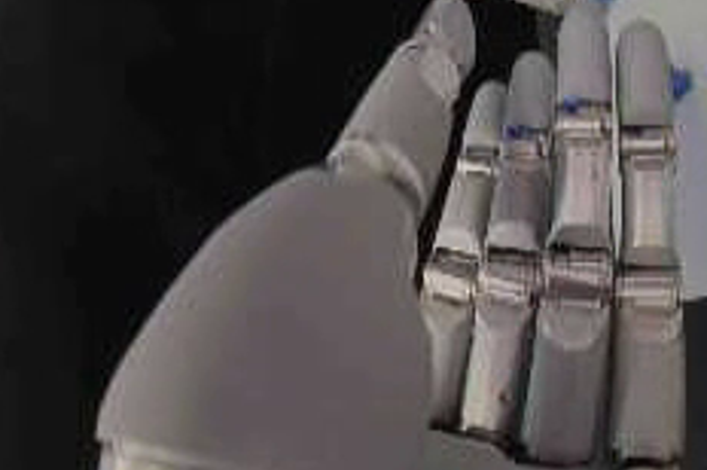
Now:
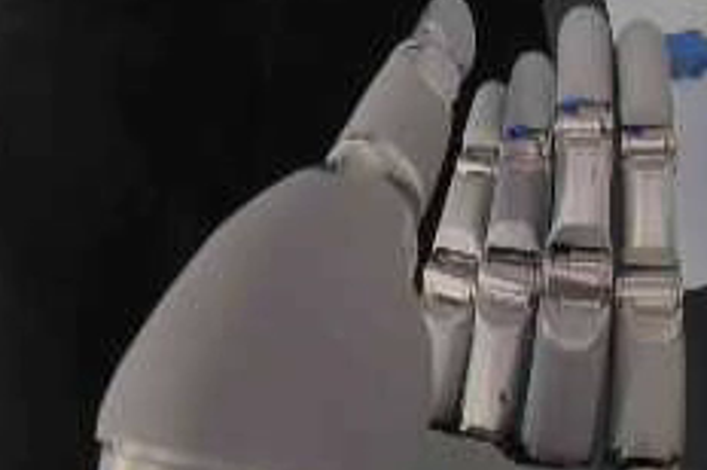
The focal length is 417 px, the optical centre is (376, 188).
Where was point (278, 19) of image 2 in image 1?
[280, 16]
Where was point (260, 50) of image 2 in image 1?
[262, 45]
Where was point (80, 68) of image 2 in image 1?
[84, 54]
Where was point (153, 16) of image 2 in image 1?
[158, 6]
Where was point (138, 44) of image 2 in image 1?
[142, 33]
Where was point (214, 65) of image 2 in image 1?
[216, 58]
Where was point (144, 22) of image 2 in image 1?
[148, 12]
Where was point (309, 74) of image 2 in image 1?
[309, 72]
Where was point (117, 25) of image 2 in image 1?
[121, 13]
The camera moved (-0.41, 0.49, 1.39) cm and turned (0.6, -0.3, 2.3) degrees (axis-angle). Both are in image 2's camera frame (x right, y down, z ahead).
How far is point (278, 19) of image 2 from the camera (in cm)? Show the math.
Match in image 1: (280, 16)
Lens distortion: too large to triangulate
Depth ≈ 63.7 cm
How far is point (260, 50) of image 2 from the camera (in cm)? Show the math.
Match in image 1: (262, 45)
Lens distortion: too large to triangulate
Depth ≈ 63.0 cm
